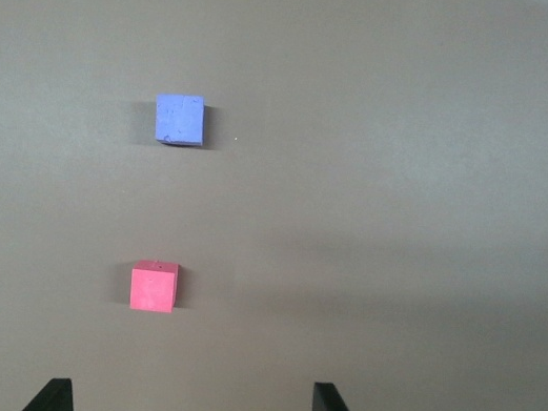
Q1. Which direction, left or right, would you tug the purple-blue block at pixel <179, 123> to get it farther from the middle of the image?
A1. left

Q2. Suppose the photo fades out column by column, beginning on the right. Is the red-pink block at pixel <154, 278> gone before the middle of the picture?
A2. no

Q3. Suppose the arm on whichever side of the frame is closer handles the purple-blue block at pixel <179, 123>. Is that the left-side arm?
A3. yes

